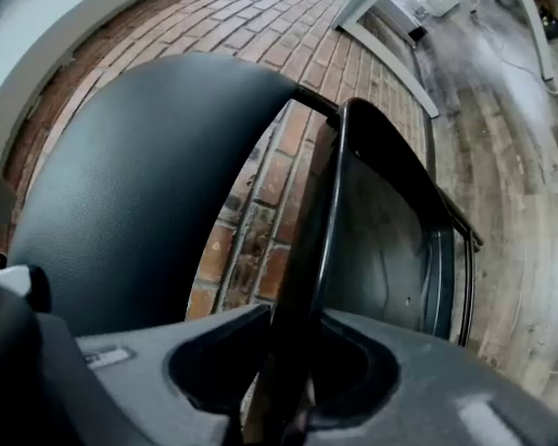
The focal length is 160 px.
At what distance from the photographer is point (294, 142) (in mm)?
347

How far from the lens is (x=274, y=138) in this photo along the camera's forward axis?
0.33 m

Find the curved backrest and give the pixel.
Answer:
(123, 185)

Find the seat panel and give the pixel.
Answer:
(384, 238)

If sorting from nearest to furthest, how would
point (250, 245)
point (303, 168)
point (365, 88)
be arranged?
point (250, 245), point (303, 168), point (365, 88)

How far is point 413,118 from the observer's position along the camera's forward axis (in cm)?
57.0

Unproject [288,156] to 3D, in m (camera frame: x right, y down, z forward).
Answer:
(0.019, -0.144, 0.341)

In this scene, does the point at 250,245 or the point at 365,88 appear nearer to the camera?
the point at 250,245

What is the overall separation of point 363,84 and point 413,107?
406 mm

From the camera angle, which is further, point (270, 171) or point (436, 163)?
point (436, 163)

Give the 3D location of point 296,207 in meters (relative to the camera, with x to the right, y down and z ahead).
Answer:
(0.038, -0.032, 0.345)

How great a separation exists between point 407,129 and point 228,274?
33.71 inches

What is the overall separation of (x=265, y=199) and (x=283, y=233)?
3.12 inches

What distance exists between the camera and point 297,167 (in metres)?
0.35

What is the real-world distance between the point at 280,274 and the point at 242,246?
0.315 ft

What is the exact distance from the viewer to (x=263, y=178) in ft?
1.05

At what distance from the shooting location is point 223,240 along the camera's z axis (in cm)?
29.3

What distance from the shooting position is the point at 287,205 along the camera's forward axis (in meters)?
0.34

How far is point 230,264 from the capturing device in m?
0.30
